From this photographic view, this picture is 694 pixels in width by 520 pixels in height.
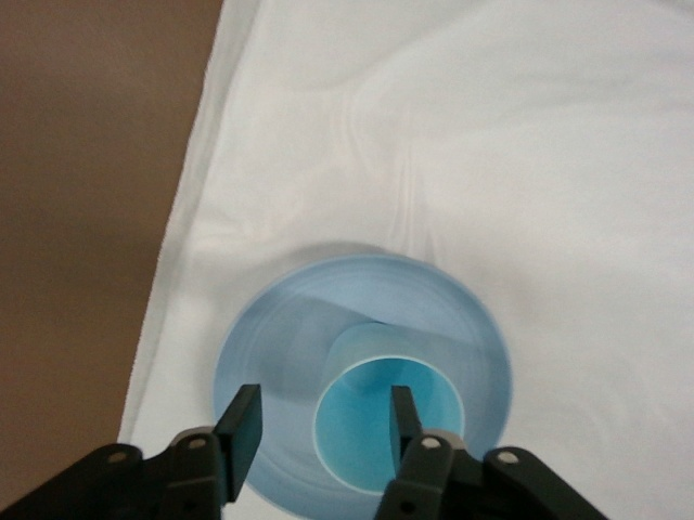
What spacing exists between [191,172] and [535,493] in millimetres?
232

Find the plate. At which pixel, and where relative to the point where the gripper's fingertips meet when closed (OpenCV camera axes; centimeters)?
(282, 337), offset (-3.3, -1.6, 10.3)

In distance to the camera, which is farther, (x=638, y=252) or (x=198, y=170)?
(x=638, y=252)

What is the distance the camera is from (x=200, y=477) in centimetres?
9.4

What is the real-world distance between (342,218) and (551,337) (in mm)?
165

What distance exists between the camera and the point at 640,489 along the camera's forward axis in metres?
0.318

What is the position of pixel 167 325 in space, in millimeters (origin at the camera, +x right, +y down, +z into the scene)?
(-117, 39, 268)

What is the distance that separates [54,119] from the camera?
237 millimetres

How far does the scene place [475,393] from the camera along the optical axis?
0.285 meters

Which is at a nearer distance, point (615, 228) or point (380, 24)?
point (380, 24)

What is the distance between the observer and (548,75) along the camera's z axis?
251mm

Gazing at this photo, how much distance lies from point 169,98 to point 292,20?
8.2 cm

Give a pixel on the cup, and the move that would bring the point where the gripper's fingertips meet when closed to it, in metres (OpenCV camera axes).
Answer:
(362,434), offset (0.017, 0.035, 0.075)

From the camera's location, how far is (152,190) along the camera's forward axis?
0.249 meters

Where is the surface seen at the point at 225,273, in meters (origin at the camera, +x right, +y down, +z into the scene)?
(-0.079, 0.006, 0.263)

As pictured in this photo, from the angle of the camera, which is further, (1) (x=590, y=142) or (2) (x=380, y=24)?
(1) (x=590, y=142)

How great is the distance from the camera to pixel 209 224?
10.08 inches

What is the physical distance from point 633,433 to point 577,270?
5.42 inches

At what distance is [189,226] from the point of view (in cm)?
25.5
